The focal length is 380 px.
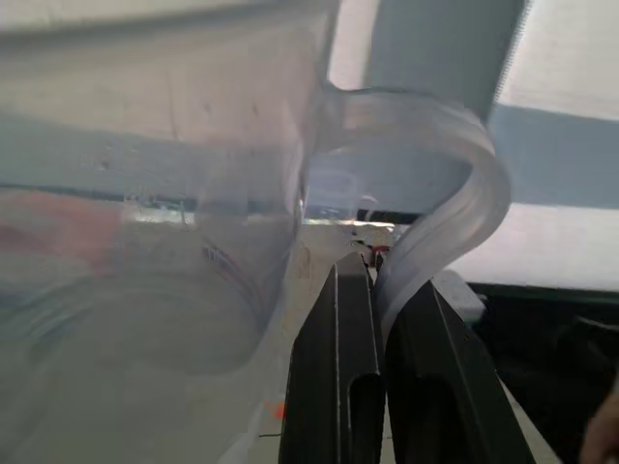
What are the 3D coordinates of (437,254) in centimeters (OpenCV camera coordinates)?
(2.6, 0.4, 7.6)

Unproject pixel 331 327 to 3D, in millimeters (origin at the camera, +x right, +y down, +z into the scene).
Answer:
(5, 16, 66)

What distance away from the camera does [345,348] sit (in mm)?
62

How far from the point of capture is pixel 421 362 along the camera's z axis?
0.209 ft

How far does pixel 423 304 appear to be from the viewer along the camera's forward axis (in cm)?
7.2

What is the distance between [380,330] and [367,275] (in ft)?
0.043

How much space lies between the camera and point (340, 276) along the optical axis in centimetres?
7.5

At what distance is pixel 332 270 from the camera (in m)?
0.078

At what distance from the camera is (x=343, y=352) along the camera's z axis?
6.2 centimetres

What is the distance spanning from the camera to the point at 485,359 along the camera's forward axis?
65 millimetres

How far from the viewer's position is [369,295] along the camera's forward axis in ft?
0.238

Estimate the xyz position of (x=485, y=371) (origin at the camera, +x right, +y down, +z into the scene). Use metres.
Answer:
(0.030, 0.023, 0.063)

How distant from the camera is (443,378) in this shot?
0.201 feet
